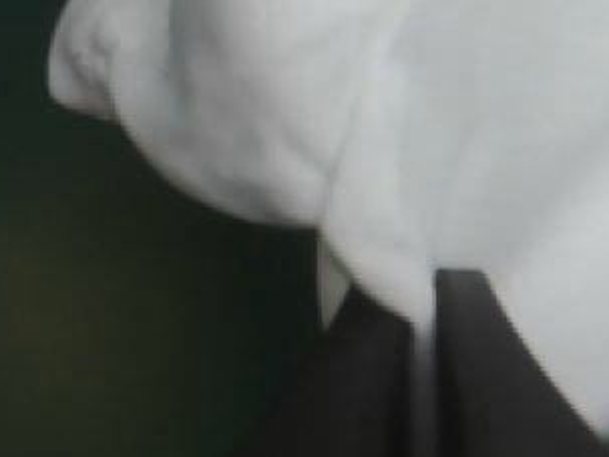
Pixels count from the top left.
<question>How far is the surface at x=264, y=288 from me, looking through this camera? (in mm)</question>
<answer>222mm</answer>
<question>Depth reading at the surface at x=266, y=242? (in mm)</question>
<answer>220mm</answer>
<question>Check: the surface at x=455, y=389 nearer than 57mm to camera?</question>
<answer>No</answer>
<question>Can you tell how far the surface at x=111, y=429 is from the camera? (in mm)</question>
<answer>232mm</answer>
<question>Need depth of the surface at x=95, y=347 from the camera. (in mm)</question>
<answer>228mm</answer>
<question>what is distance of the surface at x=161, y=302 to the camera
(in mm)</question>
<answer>225mm</answer>
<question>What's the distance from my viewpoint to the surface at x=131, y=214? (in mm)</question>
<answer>221mm</answer>
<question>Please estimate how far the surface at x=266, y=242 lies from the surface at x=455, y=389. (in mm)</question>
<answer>131mm</answer>
